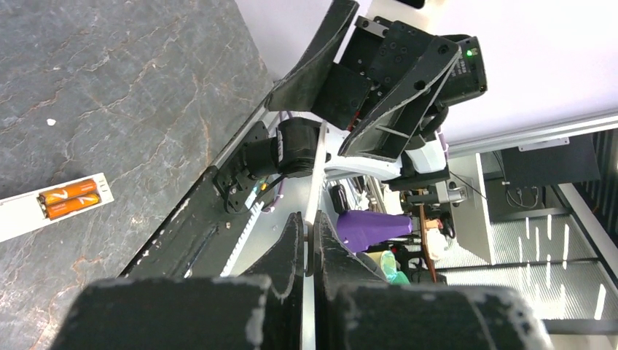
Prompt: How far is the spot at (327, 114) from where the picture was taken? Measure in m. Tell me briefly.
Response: Close to 0.277 meters.

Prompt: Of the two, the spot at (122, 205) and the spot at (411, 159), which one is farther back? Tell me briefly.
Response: The spot at (411, 159), I'd say.

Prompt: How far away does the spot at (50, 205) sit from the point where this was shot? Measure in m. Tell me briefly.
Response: 0.254 meters or so.

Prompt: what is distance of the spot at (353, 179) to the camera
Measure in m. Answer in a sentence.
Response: It's 1.110 meters away.

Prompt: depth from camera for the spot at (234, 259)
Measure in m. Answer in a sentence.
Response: It's 0.478 meters away.

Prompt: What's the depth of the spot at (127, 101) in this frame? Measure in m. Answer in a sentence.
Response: I'd estimate 0.362 meters.

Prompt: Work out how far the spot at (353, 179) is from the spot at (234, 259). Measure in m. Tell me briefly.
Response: Just about 0.693 meters.

